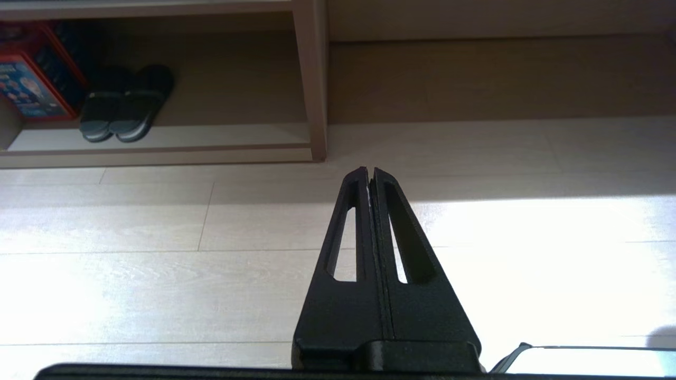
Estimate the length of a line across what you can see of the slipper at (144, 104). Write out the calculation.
Actual size ~ 10.7 cm
Edge pixels: (124, 93), (158, 112)
Apparent size = sqrt((158 - 124)**2 + (112 - 93)**2) = 39 px
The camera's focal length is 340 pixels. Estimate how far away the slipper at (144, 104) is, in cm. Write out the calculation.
Depth = focal length * actual size / apparent size = 340 * 10.7 / 39 = 93.3 cm
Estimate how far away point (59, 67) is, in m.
0.870
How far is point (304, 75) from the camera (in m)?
0.688
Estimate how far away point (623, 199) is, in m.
0.826
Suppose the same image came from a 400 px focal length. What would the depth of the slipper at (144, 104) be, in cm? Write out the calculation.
Depth = focal length * actual size / apparent size = 400 * 10.7 / 39 = 109.7 cm
